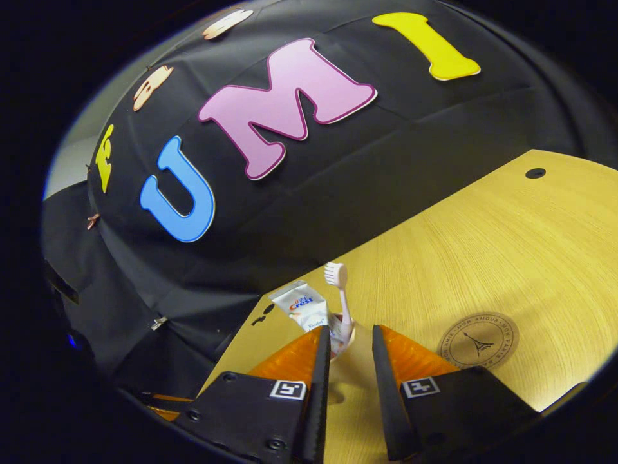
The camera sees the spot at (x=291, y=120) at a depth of 16.0 in.
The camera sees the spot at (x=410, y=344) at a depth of 3.8 in.
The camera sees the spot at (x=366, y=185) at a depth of 18.7 in.
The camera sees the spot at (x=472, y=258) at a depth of 9.4 in.
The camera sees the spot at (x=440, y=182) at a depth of 17.2 in.
